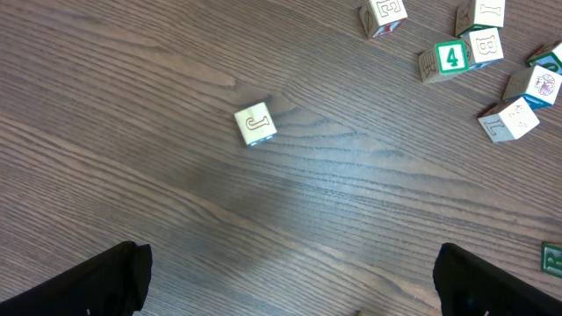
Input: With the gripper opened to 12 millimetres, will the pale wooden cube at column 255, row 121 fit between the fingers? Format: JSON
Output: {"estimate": false}
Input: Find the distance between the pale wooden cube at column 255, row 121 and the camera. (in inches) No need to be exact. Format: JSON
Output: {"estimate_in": 10}
